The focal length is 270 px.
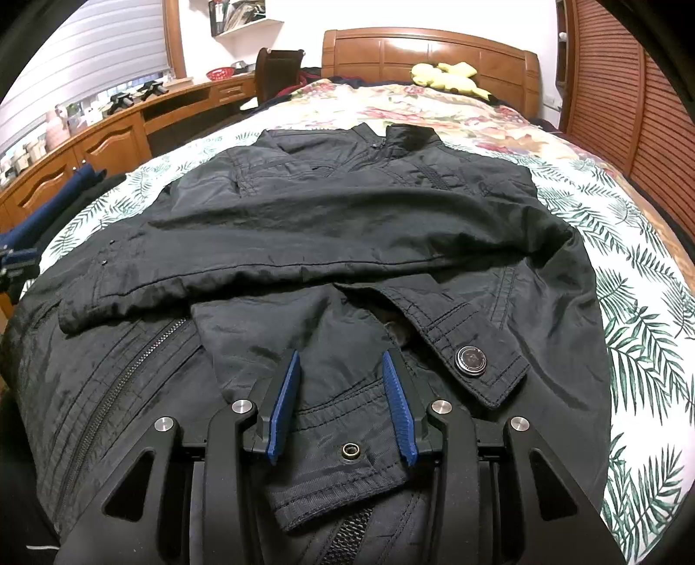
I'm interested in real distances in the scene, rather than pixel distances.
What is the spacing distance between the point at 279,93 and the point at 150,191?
116.7cm

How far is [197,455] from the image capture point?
0.198 feet

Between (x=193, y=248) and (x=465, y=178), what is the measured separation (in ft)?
0.93

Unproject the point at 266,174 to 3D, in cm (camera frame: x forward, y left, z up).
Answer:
(30.7, 9.3, 14.6)

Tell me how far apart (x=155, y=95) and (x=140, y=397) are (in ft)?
5.66

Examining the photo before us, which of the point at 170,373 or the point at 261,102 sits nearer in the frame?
the point at 170,373

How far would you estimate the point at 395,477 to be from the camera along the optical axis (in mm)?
77

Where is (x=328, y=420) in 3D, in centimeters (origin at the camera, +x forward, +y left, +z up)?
(9.6, 0.5, -5.2)

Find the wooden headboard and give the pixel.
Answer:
[430,52]

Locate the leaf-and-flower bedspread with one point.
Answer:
(630, 261)

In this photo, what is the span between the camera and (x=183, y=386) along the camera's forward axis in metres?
0.11

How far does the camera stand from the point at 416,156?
363 millimetres

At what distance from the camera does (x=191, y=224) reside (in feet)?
0.64

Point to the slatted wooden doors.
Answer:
(643,109)

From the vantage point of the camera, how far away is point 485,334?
0.397 feet

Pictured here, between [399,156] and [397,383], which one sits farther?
[399,156]

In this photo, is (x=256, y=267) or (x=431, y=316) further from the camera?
(x=256, y=267)

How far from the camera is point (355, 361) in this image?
0.12 m

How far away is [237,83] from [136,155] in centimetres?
90.1

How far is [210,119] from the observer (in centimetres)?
126.9
